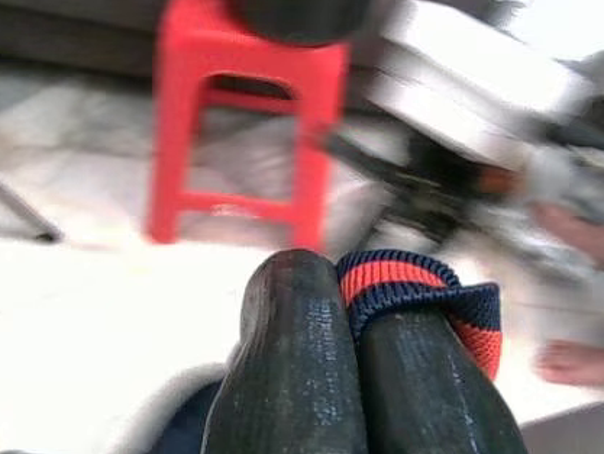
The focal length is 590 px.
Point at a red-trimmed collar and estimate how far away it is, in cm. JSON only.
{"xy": [423, 286], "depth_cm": 7.6}
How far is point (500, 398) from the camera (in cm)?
6.5
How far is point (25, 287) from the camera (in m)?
0.974
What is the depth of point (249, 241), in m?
1.124
